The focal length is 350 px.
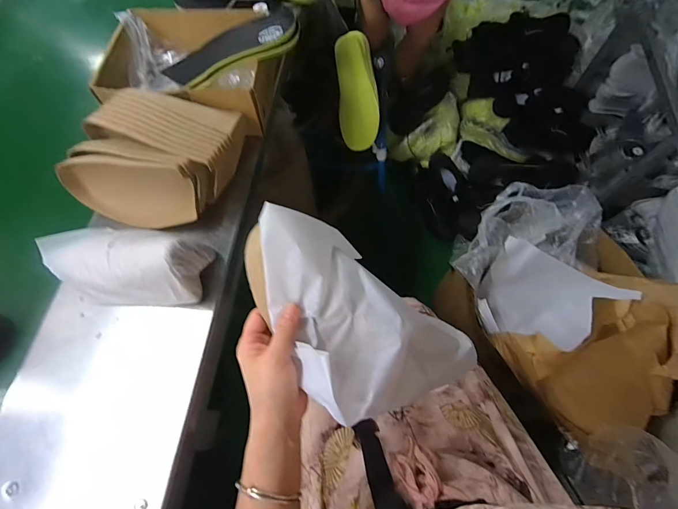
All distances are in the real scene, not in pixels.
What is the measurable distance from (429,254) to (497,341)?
2.159ft

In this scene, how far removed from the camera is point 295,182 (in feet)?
2.897

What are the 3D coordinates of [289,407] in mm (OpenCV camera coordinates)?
(-48, 146, 337)

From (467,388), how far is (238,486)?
375 mm

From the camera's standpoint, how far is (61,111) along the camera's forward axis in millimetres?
1015

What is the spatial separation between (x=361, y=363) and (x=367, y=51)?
2.775 feet

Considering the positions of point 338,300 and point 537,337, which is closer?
point 338,300

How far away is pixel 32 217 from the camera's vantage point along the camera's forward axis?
1.113 meters

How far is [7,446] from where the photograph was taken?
1.404ft

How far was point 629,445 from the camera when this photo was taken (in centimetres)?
57.8

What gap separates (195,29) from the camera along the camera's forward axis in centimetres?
66.9

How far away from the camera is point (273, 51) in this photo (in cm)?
56.4

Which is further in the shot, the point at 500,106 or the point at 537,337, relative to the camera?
the point at 500,106

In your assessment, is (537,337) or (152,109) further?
(537,337)

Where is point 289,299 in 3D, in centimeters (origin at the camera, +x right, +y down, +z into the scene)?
(-5.1, 4.6, 36.2)

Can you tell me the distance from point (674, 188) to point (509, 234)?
0.447 m

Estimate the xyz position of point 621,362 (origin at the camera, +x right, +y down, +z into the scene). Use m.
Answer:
(0.526, 0.200, 0.657)

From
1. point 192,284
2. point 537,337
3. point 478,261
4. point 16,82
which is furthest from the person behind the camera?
point 16,82

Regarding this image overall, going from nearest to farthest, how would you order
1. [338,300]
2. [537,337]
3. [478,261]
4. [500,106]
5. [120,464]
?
[338,300] → [120,464] → [537,337] → [478,261] → [500,106]

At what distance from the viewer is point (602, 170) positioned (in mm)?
1115

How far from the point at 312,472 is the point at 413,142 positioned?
1.214 meters

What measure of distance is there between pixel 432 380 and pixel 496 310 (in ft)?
1.715

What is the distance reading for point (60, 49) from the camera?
0.904 metres
